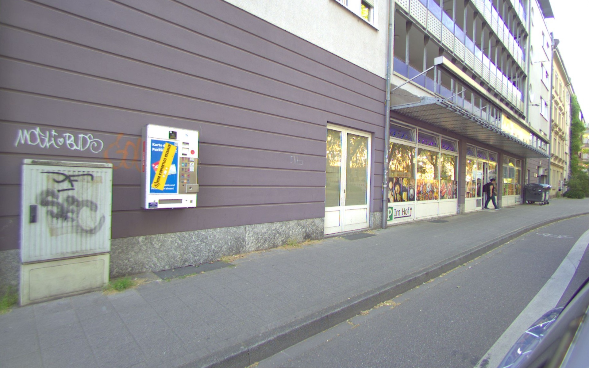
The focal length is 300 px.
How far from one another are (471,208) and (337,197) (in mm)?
9519

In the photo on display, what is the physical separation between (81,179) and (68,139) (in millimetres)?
536

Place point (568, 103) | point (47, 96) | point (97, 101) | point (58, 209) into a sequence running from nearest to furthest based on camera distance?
point (58, 209), point (47, 96), point (97, 101), point (568, 103)

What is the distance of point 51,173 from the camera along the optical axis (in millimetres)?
3080

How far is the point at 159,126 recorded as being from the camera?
12.7ft

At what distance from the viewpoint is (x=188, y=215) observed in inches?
174

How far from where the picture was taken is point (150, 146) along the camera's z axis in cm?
381

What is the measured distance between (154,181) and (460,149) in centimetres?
1243

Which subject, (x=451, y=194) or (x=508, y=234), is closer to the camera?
(x=508, y=234)

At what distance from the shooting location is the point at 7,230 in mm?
3104

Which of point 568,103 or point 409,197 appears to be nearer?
point 409,197

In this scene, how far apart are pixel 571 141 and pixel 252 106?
2127 inches

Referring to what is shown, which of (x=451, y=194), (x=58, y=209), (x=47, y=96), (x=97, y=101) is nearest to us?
(x=58, y=209)

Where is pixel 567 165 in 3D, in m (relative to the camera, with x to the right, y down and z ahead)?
(34.76, -1.84, 38.22)

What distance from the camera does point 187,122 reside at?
440 cm

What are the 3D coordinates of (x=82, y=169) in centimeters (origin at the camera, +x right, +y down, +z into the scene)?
(-223, -11, 325)

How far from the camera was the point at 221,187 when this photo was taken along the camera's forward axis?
189 inches

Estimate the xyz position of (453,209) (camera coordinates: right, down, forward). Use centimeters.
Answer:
(653, 112, 1218)

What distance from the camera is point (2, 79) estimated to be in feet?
9.99

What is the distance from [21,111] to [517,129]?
1665cm

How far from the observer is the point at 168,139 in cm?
399

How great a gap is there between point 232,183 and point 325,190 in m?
2.41

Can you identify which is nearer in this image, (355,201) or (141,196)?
(141,196)
